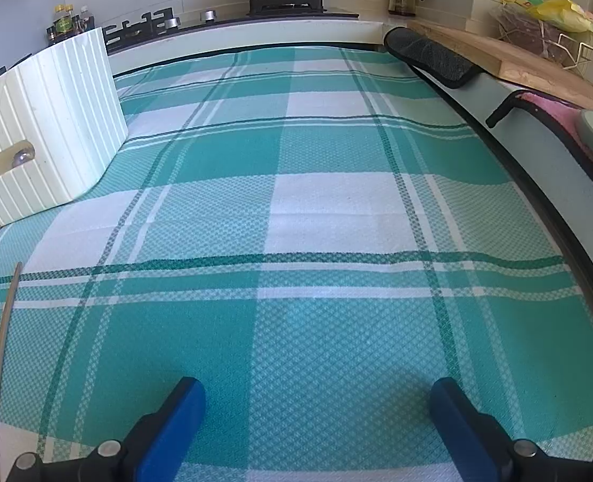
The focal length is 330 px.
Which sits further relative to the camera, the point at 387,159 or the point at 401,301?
the point at 387,159

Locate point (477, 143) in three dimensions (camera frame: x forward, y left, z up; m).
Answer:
(0.250, -0.156, 0.092)

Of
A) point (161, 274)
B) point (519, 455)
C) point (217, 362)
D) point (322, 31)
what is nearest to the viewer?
point (519, 455)

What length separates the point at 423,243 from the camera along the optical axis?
162mm

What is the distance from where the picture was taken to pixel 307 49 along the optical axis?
0.521m

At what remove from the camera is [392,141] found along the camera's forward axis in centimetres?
24.7

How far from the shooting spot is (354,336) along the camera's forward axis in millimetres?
126

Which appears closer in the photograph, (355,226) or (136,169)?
(355,226)

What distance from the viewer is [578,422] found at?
8.3cm

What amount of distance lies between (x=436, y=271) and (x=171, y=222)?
151mm

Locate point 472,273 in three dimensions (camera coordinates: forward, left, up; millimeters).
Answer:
(146, -87, -14)

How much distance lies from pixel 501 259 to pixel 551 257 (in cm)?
4.0

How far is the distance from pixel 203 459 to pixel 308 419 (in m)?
0.041

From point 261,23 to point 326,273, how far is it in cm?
58.4

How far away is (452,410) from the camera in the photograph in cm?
8.1

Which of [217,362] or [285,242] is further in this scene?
[285,242]

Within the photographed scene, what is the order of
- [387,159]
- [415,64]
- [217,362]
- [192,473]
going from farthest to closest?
[415,64] > [387,159] > [217,362] > [192,473]

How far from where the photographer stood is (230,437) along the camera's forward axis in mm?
99

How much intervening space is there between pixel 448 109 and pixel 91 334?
1.200 ft

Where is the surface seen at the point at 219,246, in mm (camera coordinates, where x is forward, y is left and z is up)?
(170, 40, -2)

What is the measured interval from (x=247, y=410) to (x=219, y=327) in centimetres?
3.9

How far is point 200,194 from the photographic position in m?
0.206

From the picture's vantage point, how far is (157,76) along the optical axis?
487 millimetres
